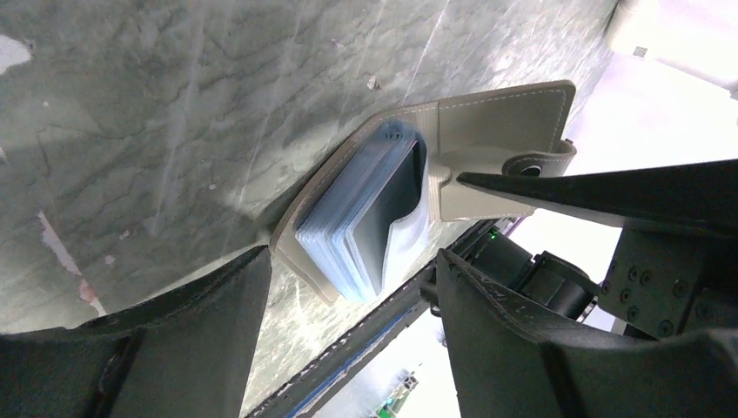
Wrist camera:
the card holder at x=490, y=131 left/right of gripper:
right
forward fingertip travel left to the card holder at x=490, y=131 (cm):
6
